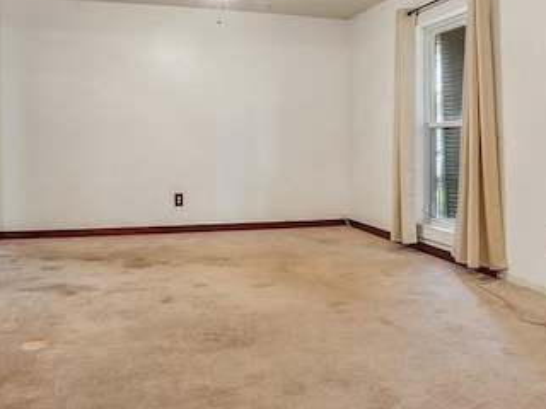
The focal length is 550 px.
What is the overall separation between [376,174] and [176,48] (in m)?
2.37

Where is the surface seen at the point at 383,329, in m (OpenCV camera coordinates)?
(0.54, 0.60, 2.74)

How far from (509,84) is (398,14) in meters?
1.44

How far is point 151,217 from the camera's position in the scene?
5622 millimetres

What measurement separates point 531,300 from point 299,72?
3.51 meters

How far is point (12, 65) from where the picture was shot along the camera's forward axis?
17.0 feet

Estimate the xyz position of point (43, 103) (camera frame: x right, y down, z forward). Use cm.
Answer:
(-218, -98, 528)

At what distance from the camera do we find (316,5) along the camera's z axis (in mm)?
5250

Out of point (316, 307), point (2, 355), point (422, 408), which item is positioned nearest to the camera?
point (422, 408)

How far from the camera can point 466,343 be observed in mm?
2551

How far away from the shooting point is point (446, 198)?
15.1ft

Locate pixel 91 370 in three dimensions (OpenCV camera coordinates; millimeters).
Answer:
(-722, 655, 2332)

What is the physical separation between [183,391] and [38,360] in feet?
2.38

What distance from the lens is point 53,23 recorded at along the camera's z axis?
5.20 m

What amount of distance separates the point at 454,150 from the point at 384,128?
0.93 meters

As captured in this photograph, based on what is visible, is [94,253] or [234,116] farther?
[234,116]

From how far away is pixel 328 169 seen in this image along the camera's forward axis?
237 inches

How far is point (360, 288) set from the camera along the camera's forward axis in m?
3.50

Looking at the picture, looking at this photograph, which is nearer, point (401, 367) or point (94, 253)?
point (401, 367)

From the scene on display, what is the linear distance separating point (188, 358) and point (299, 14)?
166 inches

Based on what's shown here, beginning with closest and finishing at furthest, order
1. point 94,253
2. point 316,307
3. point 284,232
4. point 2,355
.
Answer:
1. point 2,355
2. point 316,307
3. point 94,253
4. point 284,232

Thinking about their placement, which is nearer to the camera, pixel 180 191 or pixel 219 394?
pixel 219 394

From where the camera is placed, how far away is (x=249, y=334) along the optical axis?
2.71m
